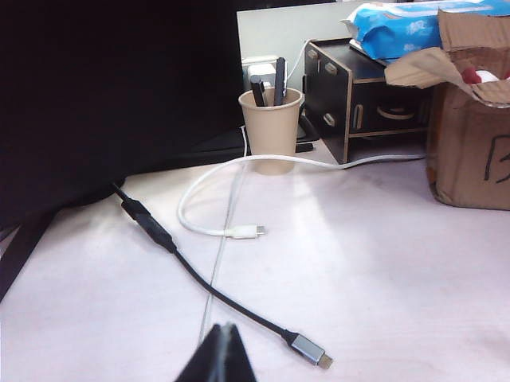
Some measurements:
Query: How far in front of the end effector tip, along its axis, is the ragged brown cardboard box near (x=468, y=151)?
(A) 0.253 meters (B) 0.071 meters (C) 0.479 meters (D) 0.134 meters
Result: (A) 0.253 meters
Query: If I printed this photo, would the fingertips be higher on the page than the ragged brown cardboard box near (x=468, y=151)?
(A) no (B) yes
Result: (A) no
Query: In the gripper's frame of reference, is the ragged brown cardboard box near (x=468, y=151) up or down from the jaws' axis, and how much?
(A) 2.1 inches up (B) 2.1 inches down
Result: (B) 2.1 inches down
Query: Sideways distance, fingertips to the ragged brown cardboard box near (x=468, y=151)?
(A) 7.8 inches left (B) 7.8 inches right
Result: (B) 7.8 inches right
